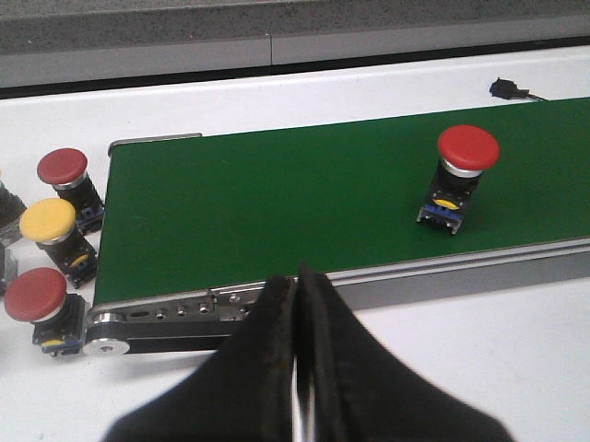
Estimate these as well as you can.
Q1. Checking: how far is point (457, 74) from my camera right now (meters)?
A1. Its depth is about 0.570 m.

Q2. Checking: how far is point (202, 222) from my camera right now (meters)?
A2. Its depth is about 0.342 m.

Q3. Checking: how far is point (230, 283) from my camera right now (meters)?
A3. Its depth is about 0.310 m.

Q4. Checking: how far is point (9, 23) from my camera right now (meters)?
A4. Its depth is about 0.456 m.

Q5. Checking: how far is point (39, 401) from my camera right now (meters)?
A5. Its depth is about 0.326 m.

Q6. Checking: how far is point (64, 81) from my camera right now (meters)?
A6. Its depth is about 0.531 m.

